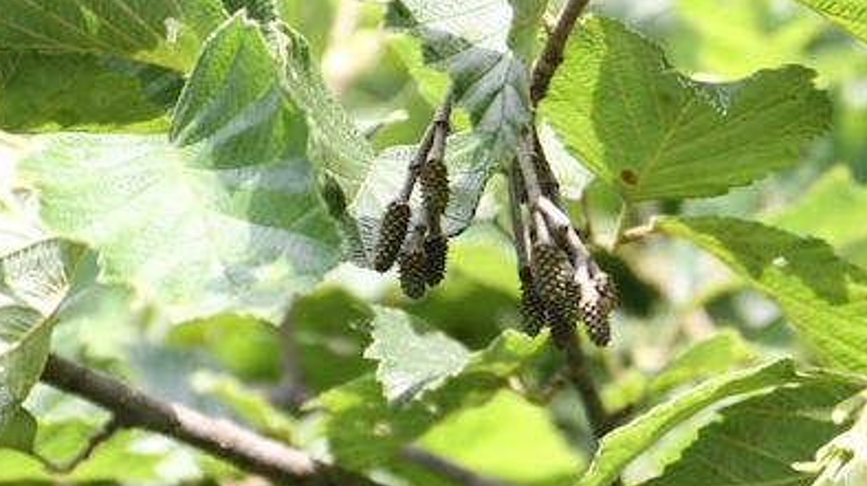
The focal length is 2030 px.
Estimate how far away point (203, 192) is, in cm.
45.0
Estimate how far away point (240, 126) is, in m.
0.46
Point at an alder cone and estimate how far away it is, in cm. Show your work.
Location: (392, 234)
Edge pixels: (381, 271), (401, 201)
Apparent span = sqrt((401 - 381)**2 + (271 - 201)**2) = 73 px
True span ~ 1.7 cm
Distance = focal length * true span / apparent span = 2030 * 1.7 / 73 = 47.3 cm
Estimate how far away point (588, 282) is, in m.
0.47
